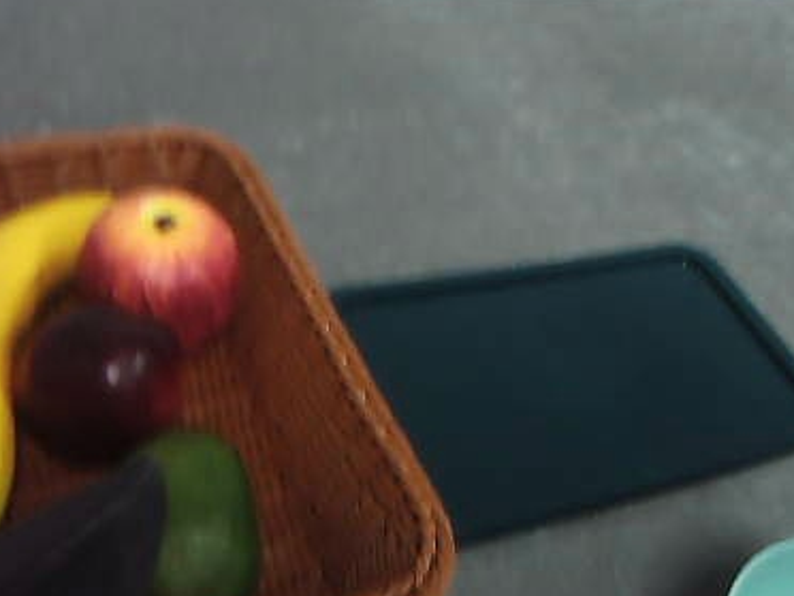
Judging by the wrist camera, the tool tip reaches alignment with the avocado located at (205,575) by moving down.
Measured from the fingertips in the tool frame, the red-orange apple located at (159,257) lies 6 inches left, 3 inches down and 11 inches forward.
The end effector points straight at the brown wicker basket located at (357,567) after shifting 3 inches left and 7 inches down.
